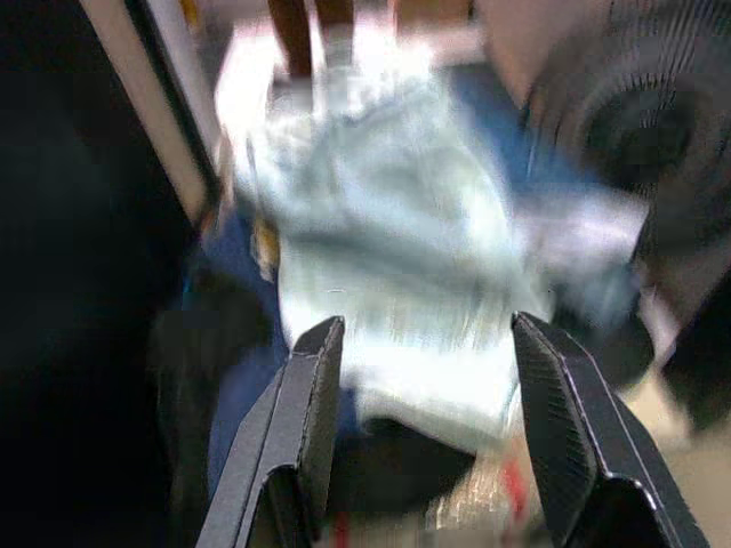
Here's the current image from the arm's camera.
Tell which is farther away: the spot at pixel [660, 117] or the mint garment seen at [400, 274]. Return JSON. -> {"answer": "spot at pixel [660, 117]"}
From where the camera stands, is the spot at pixel [177, 457] or the spot at pixel [684, 88] closer? Return JSON. -> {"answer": "spot at pixel [177, 457]"}
From this vantage point, how far off is the spot at pixel [386, 247], in millimeters? Roughly is fine. Return JSON. -> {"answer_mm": 320}
